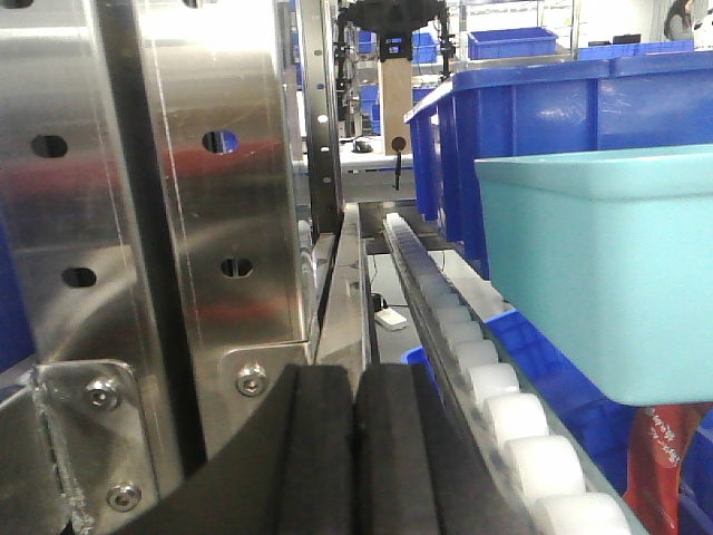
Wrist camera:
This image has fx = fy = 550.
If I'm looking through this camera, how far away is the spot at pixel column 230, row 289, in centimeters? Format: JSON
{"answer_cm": 22.1}
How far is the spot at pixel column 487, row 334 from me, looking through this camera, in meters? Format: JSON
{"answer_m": 0.395}
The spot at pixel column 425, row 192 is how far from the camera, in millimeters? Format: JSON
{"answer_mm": 775}
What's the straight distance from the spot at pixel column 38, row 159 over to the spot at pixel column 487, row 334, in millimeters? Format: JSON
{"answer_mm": 304}
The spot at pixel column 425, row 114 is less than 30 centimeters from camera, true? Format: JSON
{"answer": false}
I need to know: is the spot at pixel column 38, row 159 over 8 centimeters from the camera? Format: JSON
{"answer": true}
